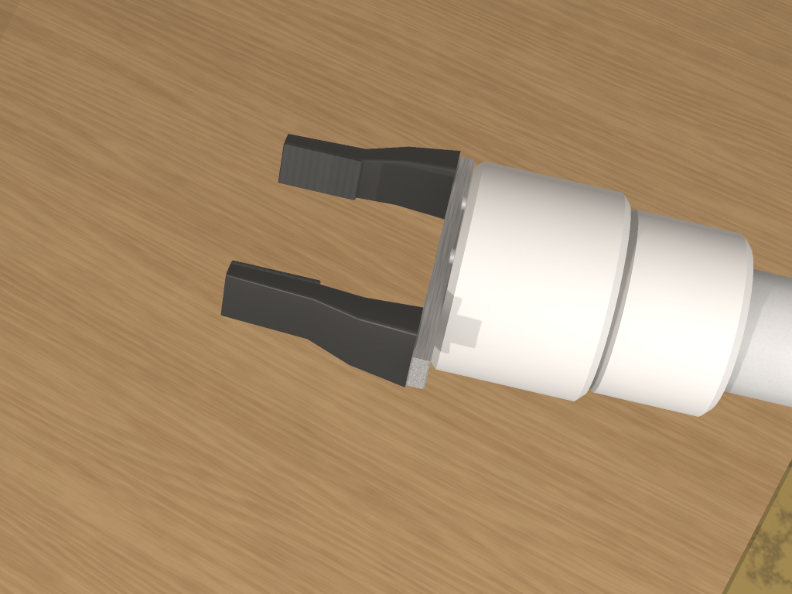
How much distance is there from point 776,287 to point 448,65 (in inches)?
65.97

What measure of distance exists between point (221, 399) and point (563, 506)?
1.413 ft

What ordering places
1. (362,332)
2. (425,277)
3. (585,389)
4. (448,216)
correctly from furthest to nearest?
1. (425,277)
2. (448,216)
3. (585,389)
4. (362,332)

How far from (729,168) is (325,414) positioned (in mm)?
679

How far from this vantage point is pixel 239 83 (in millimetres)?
2095

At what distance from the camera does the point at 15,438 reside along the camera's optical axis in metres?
1.74

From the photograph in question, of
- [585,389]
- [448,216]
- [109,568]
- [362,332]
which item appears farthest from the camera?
[109,568]

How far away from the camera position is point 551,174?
200.9 cm

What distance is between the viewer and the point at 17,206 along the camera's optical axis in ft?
6.40

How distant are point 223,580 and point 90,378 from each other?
0.32 meters

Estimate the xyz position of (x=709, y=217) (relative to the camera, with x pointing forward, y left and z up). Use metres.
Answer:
(1.971, -0.421, 0.106)

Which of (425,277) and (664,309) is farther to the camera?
(425,277)

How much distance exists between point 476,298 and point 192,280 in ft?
4.76

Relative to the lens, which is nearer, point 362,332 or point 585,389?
point 362,332

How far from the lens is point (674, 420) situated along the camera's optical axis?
1.78 metres

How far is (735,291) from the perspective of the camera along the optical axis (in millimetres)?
470

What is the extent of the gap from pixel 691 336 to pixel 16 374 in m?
1.44

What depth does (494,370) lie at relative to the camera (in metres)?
0.48

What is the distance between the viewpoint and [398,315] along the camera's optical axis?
455 mm

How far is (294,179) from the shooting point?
53.8 centimetres

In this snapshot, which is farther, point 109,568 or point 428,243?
point 428,243

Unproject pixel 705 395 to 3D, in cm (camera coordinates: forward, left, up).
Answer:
(47.9, -10.1, -3.2)

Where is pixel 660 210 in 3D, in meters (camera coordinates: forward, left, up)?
(1.976, -0.356, 0.116)
